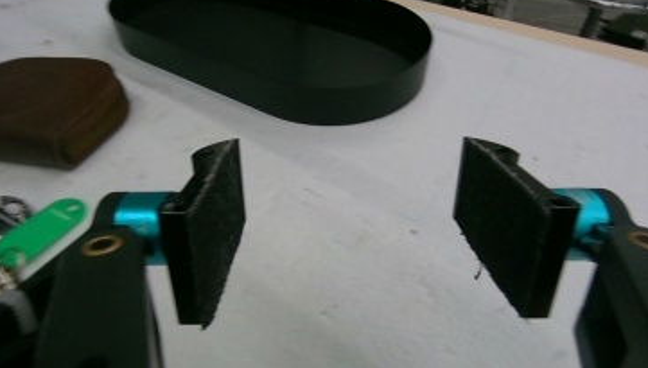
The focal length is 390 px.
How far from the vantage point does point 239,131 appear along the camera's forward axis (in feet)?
0.851

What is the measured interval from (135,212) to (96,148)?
19.8 centimetres

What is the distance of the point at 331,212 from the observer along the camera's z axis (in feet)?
0.692

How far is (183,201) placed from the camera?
0.079 m

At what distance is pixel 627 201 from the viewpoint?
21.7 cm

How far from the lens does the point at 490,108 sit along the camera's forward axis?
27.8 cm

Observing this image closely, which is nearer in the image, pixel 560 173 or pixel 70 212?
pixel 70 212

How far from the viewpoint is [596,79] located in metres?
0.304

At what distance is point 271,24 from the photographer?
0.373m

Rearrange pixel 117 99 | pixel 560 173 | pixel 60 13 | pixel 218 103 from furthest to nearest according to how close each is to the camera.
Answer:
pixel 60 13, pixel 218 103, pixel 117 99, pixel 560 173

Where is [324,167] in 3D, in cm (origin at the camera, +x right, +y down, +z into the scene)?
(0.0, -1.0, 23.5)

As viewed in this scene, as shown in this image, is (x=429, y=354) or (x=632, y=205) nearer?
(x=429, y=354)

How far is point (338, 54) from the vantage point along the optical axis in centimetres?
33.0

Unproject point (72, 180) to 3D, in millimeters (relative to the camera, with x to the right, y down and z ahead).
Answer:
(-149, -2, 228)

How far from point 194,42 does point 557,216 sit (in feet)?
1.129

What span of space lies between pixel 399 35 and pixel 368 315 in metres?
0.252

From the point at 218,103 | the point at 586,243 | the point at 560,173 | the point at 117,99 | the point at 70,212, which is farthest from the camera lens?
the point at 218,103

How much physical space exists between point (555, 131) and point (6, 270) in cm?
32.1

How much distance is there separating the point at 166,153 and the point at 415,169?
0.155 m

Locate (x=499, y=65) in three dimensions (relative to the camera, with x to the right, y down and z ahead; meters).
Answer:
(0.144, -0.097, 0.320)

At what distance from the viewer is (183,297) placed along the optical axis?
7.8 cm

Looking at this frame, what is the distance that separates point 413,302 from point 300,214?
7.3 centimetres

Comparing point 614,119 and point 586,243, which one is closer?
point 586,243
